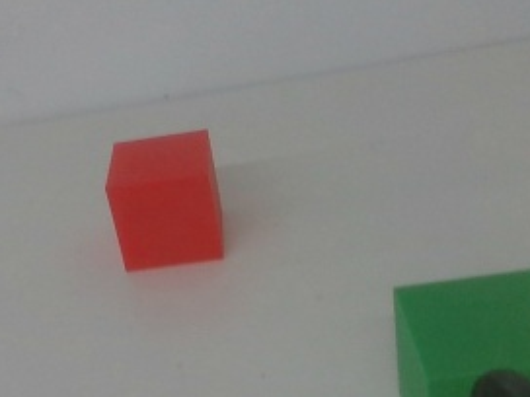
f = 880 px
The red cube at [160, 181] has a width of 0.050 metres.
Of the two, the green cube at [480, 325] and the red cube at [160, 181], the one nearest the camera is the green cube.
